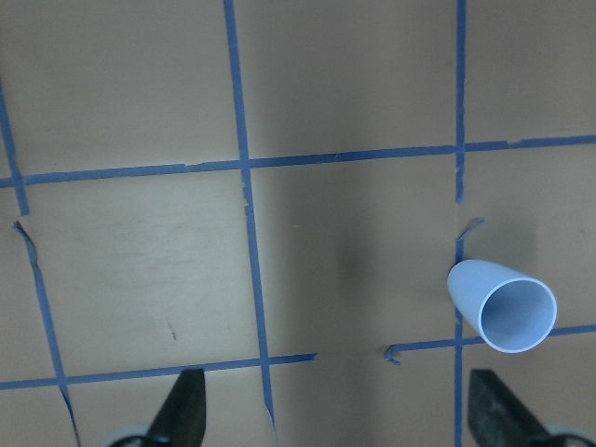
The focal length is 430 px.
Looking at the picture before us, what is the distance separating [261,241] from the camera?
49.2 cm

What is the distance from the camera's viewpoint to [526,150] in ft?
1.612

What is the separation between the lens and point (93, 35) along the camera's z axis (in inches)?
17.08

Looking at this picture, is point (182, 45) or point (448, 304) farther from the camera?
point (448, 304)

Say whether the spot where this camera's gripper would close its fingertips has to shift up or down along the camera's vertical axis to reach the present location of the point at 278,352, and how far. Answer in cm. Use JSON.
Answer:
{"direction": "down", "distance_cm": 9.7}

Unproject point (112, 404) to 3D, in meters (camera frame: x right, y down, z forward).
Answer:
(-0.228, 0.217, 0.522)

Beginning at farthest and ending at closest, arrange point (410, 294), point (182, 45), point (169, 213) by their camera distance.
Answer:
point (410, 294) > point (169, 213) > point (182, 45)

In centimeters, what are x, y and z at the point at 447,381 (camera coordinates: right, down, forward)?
(18.6, 19.8, 54.7)

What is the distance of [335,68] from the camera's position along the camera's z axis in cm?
45.8

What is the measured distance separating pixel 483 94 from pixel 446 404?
0.383 m

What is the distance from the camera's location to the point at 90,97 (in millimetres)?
446

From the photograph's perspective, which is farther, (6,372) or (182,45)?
(6,372)

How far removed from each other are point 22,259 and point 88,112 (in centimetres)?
18.0

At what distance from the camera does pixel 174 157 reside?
466 mm

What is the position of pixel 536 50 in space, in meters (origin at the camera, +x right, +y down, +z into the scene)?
(0.257, -0.190, 0.468)

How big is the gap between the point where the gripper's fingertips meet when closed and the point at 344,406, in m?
0.423

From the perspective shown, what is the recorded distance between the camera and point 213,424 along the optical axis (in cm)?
53.7

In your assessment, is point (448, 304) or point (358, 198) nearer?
point (358, 198)

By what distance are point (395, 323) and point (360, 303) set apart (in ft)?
0.168

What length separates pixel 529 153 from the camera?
492 millimetres

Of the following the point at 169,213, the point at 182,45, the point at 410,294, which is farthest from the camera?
the point at 410,294

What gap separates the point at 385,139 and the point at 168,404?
40.6cm

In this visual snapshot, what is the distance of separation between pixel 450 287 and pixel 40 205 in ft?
1.535

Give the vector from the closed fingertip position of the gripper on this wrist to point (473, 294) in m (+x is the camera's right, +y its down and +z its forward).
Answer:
(0.165, 0.014, 0.282)

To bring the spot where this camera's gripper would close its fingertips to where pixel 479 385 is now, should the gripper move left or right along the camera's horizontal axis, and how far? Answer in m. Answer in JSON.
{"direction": "right", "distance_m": 0.044}

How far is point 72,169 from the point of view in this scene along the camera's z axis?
461mm

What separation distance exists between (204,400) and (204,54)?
387mm
